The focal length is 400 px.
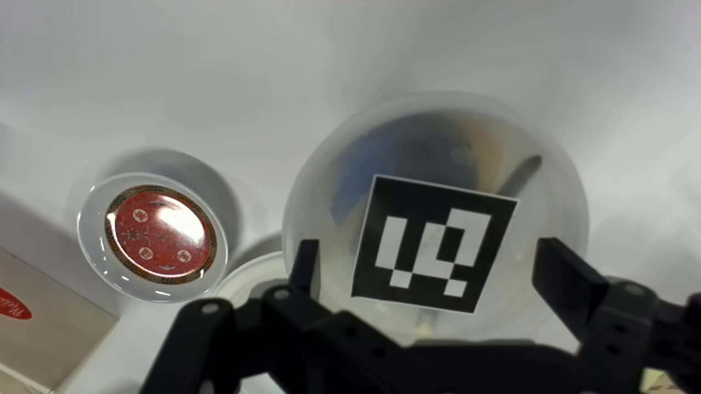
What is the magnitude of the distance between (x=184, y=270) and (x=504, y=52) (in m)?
0.222

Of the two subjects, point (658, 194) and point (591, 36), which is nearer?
point (591, 36)

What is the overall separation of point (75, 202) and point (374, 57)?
19.6cm

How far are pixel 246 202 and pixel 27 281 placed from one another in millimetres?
148

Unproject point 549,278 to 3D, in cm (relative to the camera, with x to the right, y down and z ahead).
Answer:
(7.3, 2.9, 14.8)

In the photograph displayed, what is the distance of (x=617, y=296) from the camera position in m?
0.110

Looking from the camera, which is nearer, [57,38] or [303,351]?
[303,351]

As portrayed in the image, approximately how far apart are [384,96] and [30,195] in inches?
8.55

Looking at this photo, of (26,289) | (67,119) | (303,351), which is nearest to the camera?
(303,351)

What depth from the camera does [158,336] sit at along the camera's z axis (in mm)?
283

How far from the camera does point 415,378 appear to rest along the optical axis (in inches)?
2.92

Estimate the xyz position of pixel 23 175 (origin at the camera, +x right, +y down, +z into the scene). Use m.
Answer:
(-0.192, -0.015, 0.235)

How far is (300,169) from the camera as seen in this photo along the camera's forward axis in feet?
0.758

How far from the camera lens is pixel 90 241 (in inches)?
9.50

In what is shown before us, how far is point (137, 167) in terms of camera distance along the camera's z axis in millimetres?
232

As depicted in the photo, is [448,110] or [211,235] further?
[211,235]

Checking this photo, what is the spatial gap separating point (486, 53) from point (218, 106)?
144 millimetres

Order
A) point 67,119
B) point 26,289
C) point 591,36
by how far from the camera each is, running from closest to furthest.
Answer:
point 591,36 → point 67,119 → point 26,289

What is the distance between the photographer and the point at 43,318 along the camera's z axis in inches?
9.58

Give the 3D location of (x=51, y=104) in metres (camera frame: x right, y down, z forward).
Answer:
(-0.165, -0.052, 0.219)

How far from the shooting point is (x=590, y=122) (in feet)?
0.711

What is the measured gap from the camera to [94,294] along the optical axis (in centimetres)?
26.9
